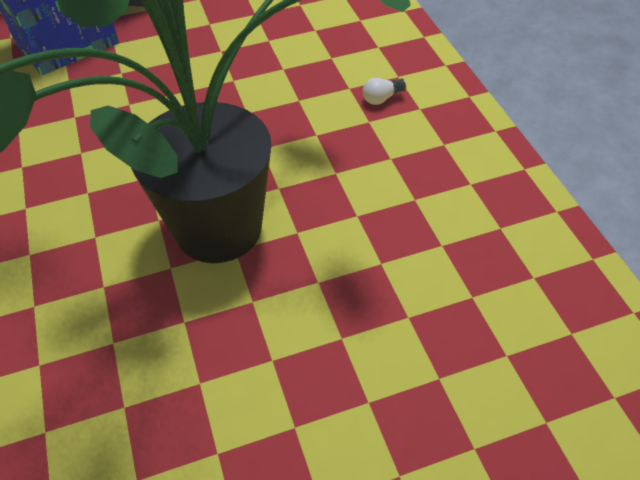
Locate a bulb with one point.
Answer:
(382, 89)

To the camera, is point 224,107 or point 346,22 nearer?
point 224,107

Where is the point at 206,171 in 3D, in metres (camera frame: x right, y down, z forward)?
(-0.070, -0.042, 0.407)

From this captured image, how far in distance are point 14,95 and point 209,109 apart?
125mm

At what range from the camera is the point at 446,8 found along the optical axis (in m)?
1.723

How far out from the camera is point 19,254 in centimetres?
47.2

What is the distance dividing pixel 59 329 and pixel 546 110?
1.284m

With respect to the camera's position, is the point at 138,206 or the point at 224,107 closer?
the point at 224,107

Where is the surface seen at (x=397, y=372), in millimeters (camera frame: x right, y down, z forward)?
(48, 82, 409)

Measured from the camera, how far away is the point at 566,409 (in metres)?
0.391

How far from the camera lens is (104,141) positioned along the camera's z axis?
0.347 meters

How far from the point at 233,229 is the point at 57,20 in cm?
29.2

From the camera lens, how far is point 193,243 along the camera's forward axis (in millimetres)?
441

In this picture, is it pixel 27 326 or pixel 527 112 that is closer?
pixel 27 326

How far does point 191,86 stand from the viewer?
1.229 feet

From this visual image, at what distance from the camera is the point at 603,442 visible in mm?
378

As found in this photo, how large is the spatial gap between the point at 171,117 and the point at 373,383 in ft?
0.715

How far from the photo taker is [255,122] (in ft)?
1.423
